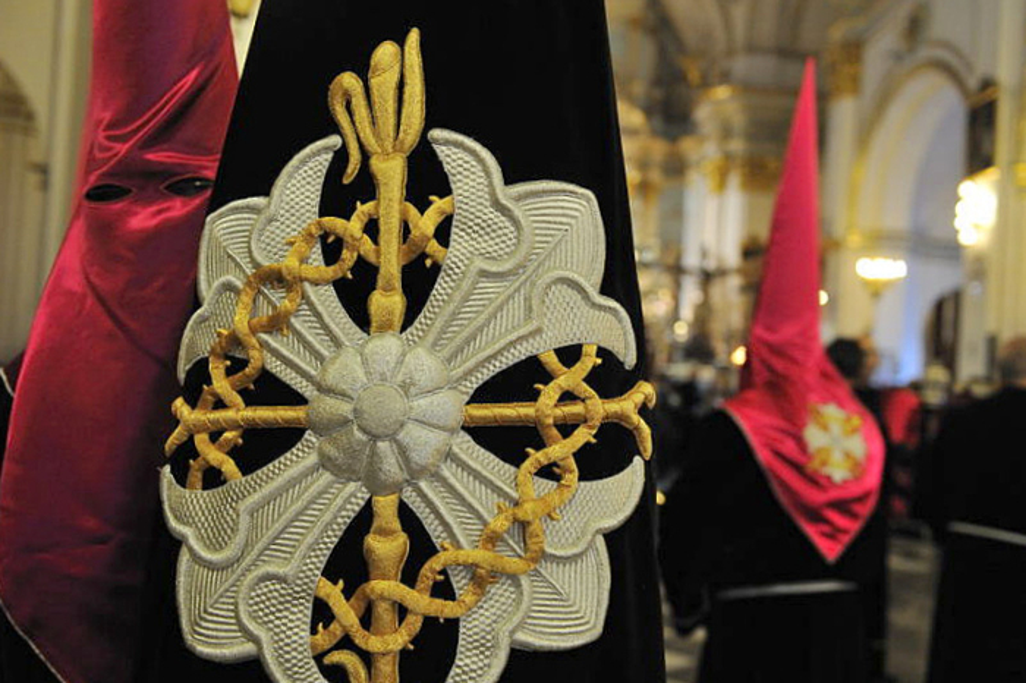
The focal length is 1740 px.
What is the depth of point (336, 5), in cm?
87.5
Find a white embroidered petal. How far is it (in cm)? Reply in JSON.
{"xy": [515, 271], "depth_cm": 85.9}
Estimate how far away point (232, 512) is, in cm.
85.9
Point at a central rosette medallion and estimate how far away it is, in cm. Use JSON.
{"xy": [384, 414], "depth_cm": 83.9}
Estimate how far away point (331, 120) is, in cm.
87.4
